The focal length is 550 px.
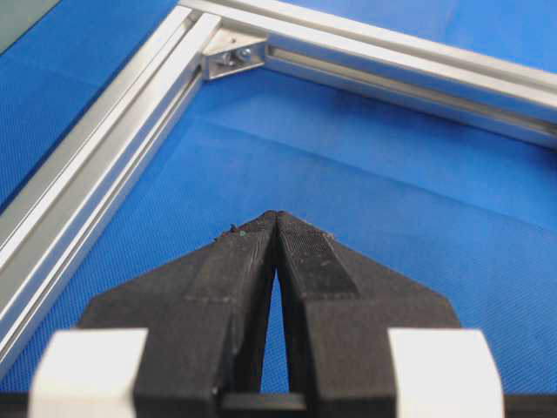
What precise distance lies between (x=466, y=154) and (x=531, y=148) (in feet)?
0.123

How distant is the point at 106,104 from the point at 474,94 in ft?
0.602

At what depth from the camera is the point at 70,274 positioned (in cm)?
23.2

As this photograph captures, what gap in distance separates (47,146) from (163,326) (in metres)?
0.233

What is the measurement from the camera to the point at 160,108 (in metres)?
0.272

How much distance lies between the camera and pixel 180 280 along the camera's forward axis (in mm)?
89

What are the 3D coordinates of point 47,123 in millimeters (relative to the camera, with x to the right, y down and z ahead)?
(-116, -43, 290)

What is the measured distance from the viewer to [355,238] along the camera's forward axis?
0.837ft

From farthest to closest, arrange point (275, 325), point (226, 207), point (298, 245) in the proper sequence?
1. point (226, 207)
2. point (275, 325)
3. point (298, 245)

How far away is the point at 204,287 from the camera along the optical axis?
0.086 m

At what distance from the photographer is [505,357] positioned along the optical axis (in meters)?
0.223

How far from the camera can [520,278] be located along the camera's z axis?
0.808 feet

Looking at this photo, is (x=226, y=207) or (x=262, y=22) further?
(x=262, y=22)

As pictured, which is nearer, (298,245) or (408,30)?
(298,245)

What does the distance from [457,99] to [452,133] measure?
0.060ft

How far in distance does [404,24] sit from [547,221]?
16.7cm

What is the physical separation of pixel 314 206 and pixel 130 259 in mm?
88

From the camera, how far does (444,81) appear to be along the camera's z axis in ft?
0.922

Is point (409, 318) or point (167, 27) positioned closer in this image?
point (409, 318)

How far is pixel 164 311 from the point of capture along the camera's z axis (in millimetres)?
76

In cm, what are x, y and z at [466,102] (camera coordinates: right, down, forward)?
(10.5, -5.5, 29.4)

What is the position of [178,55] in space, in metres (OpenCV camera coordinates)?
(-0.047, -0.079, 0.291)

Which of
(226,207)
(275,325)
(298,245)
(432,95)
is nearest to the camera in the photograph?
(298,245)
